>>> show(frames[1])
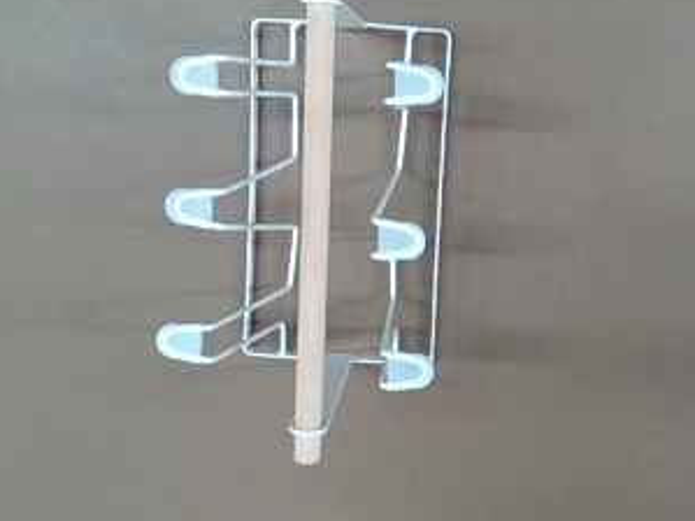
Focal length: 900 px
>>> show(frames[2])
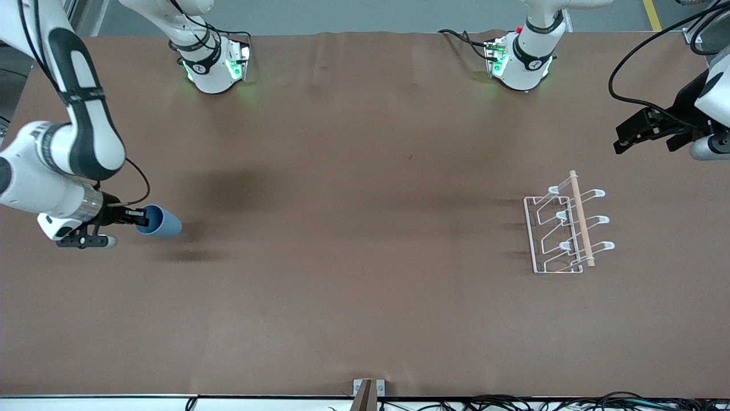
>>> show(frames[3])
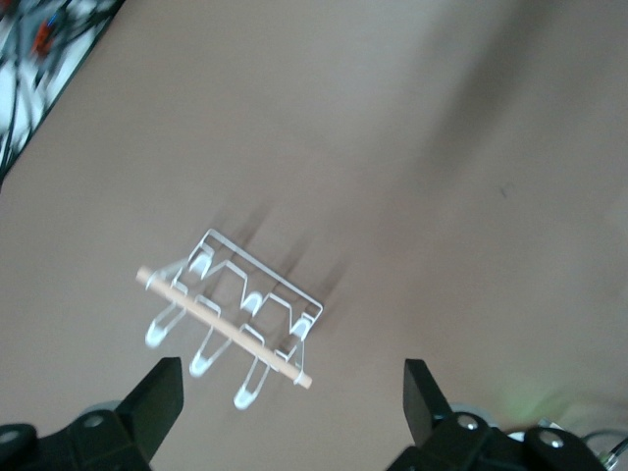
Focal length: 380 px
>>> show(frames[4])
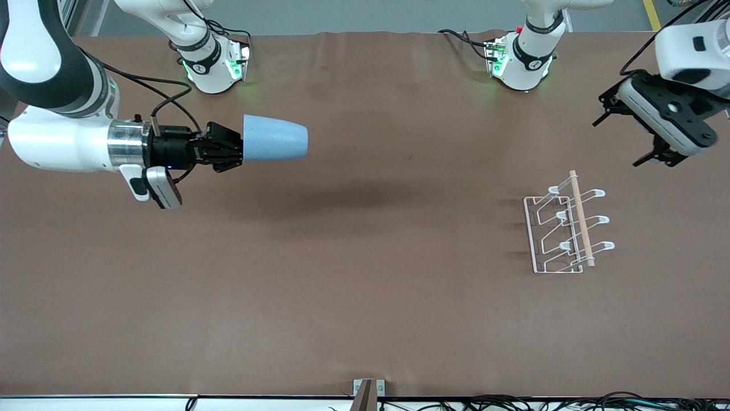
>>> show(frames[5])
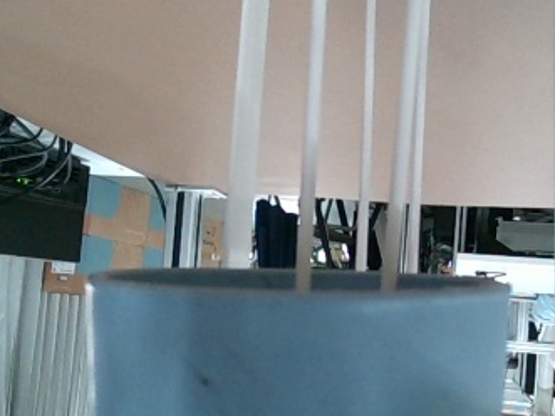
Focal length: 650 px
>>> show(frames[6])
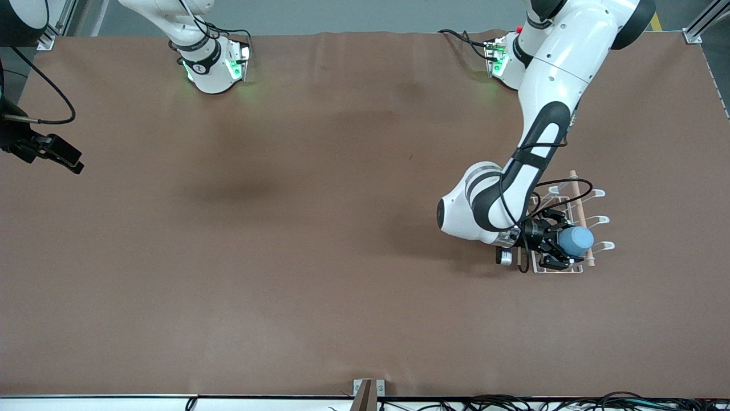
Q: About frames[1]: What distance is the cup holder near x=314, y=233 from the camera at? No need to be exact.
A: 45cm
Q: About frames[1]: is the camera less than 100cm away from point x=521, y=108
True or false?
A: true
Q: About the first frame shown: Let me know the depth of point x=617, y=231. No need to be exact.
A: 60cm
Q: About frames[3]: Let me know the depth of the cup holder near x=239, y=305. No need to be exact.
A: 63cm
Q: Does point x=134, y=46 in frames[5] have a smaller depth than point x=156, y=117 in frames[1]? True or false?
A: true
